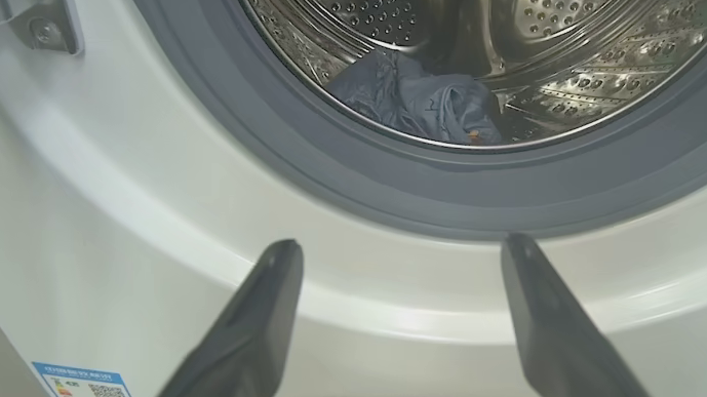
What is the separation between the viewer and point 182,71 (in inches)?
9.08

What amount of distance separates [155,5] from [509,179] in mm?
202

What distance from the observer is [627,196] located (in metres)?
0.26

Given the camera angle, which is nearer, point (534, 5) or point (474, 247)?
point (474, 247)

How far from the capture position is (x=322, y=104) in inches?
11.71

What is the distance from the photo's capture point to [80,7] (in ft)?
0.70

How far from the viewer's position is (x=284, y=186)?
0.901 ft

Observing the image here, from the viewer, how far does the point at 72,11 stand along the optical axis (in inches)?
8.41

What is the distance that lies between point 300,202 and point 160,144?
0.07 m

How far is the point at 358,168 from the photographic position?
0.893 feet

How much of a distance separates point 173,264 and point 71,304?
0.09 metres

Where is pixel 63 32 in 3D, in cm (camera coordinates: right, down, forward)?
(-12.1, -7.0, 21.9)

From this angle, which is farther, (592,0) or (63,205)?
(592,0)

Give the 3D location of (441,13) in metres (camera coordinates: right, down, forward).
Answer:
(0.089, -0.190, 0.505)

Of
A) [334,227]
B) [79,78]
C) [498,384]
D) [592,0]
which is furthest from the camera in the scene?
[592,0]

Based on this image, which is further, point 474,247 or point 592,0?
point 592,0

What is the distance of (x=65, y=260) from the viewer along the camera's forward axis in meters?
0.30

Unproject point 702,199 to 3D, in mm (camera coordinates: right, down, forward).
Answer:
(191, 2, 260)

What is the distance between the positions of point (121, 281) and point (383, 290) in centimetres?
15.3

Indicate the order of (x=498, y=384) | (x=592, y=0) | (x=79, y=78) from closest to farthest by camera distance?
(x=79, y=78) → (x=498, y=384) → (x=592, y=0)

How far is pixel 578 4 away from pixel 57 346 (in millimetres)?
530

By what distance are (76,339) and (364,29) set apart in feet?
1.22

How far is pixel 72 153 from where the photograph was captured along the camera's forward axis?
0.26 metres
